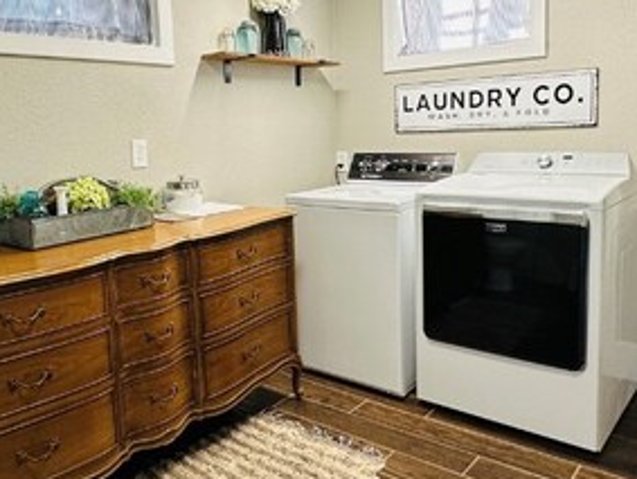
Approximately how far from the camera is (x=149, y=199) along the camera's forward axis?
2.37 metres

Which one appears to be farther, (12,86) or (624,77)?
(624,77)

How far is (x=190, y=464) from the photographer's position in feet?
7.47

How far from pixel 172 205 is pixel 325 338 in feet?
3.39

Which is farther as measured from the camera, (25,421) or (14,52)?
(14,52)

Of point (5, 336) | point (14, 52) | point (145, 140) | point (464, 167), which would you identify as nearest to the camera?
point (5, 336)

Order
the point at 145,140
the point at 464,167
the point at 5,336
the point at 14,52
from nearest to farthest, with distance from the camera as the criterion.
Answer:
1. the point at 5,336
2. the point at 14,52
3. the point at 145,140
4. the point at 464,167

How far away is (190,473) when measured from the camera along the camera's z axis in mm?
2219

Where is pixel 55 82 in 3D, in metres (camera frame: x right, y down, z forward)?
(-1.08, -0.65, 2.23)

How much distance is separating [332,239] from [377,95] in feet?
3.70

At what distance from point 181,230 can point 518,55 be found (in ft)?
6.34

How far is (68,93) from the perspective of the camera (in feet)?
7.48

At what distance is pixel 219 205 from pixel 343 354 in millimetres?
961

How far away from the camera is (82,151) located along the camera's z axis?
237 cm

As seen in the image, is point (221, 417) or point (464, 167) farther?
point (464, 167)

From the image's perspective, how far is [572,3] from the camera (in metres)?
2.77

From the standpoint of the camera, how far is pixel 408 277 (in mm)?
2718

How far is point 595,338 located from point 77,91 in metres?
2.25

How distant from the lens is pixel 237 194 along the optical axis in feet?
10.2

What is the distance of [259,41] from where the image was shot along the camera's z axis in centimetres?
302

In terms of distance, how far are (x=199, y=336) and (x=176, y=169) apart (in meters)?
0.93

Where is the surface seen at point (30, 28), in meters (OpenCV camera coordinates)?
(-1.17, -0.86, 2.19)

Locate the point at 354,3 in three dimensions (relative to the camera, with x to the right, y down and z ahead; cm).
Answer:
(20, -147, 348)
